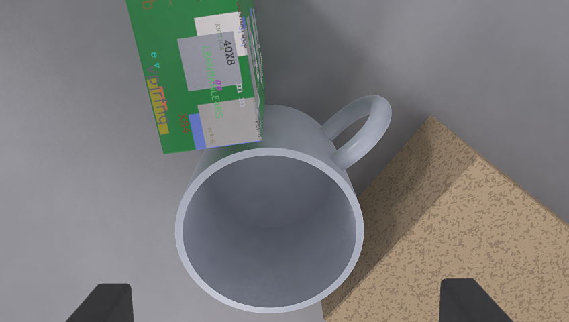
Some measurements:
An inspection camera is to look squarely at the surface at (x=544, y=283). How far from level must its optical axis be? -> 90°
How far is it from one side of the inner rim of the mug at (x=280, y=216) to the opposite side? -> 3.1 inches
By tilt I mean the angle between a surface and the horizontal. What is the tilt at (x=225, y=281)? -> 90°
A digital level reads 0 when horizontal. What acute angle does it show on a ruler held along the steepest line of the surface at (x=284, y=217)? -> 0°
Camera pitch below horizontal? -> 69°
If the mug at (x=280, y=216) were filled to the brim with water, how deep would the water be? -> 3.0 inches
